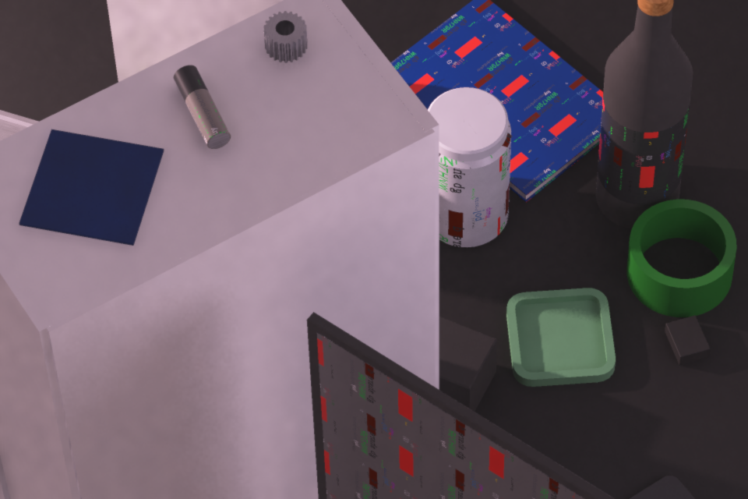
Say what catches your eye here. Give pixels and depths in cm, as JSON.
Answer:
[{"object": "book", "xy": [521, 82], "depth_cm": 290.7}, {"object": "tile", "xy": [92, 187], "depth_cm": 218.8}]

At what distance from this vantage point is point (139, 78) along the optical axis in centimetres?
224.3

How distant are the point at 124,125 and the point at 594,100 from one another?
30.54 inches

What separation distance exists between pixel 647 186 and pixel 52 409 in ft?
2.449

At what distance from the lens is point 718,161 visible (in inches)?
112.92

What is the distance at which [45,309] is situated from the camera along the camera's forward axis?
7.005 ft

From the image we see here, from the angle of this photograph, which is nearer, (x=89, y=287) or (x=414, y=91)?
(x=89, y=287)

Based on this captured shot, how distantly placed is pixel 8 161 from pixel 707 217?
801 millimetres

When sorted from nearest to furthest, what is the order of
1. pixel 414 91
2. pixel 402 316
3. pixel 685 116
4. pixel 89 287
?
pixel 89 287 < pixel 402 316 < pixel 685 116 < pixel 414 91

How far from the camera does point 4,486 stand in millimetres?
2561

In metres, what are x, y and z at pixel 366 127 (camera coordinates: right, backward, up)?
(-0.005, -2.216, 0.087)

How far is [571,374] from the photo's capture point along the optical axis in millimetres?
2730

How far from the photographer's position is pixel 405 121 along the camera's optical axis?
2.218 meters

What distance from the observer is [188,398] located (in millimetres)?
2297

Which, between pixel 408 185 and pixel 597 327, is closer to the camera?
pixel 408 185

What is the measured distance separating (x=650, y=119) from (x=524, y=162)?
0.199m

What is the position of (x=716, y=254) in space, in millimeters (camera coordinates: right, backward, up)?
(308, -2807, -5)

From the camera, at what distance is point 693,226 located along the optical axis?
280.3 centimetres
